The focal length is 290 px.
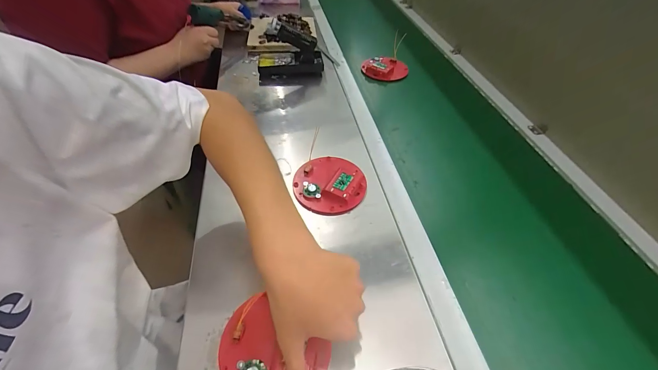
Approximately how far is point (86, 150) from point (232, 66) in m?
0.67

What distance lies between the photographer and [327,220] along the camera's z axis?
0.46 metres

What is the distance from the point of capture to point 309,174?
507 mm

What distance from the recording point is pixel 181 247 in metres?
1.22

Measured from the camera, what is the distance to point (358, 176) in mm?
494

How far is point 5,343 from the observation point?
0.701 ft

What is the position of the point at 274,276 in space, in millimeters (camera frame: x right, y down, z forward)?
(-47, 79, 252)

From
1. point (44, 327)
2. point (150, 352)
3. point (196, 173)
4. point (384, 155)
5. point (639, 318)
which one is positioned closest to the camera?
point (44, 327)

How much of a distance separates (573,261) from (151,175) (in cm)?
99.3

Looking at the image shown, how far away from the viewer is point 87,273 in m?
0.29

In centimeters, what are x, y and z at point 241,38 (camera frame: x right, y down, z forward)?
(-25.4, -42.4, 84.3)

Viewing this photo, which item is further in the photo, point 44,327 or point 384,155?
point 384,155

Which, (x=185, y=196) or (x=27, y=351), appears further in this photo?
(x=185, y=196)

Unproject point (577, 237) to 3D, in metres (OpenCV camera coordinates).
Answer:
(0.641, 0.135, 0.752)

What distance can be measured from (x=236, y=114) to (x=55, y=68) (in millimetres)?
155

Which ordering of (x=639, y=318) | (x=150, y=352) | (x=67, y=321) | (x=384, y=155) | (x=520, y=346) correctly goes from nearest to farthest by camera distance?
(x=67, y=321) → (x=150, y=352) → (x=384, y=155) → (x=639, y=318) → (x=520, y=346)

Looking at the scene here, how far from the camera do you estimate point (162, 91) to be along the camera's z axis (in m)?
0.29

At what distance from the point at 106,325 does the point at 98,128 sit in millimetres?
198

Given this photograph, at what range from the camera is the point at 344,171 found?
1.635 feet

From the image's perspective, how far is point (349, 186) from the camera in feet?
1.54

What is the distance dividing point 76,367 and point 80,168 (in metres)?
0.20

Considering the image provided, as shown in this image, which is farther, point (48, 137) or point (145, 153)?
point (145, 153)

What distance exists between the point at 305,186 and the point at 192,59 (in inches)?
21.90
